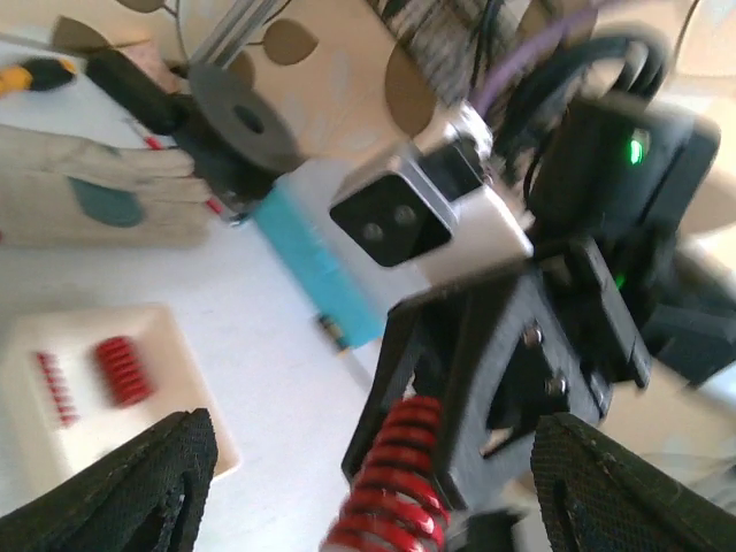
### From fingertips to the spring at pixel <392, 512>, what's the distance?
1.0 in.

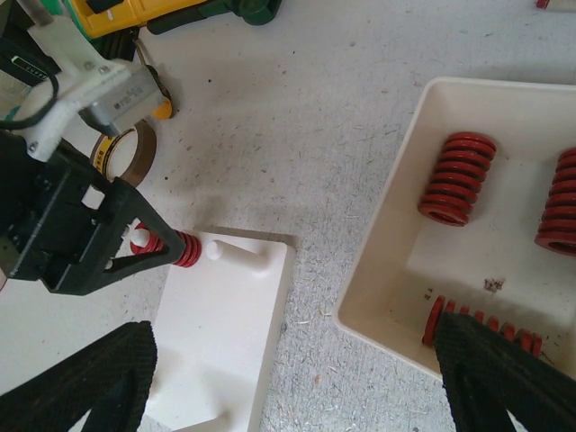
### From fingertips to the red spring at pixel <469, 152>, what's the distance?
6.7 in.

